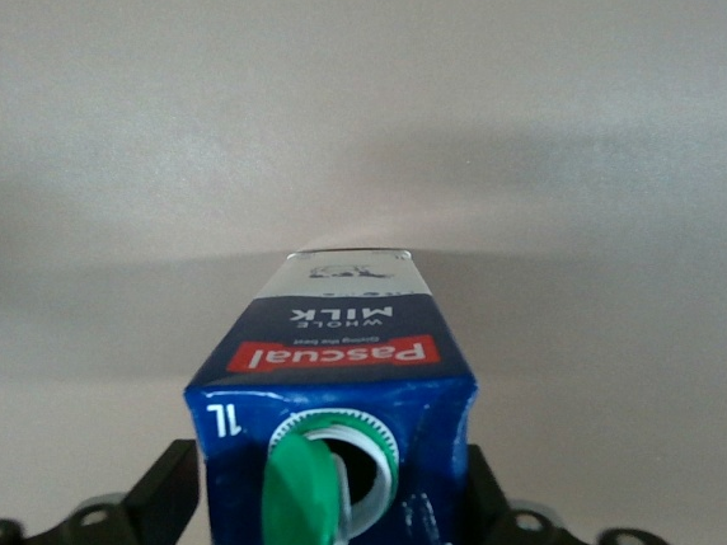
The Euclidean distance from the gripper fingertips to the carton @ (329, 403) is 2.3in.
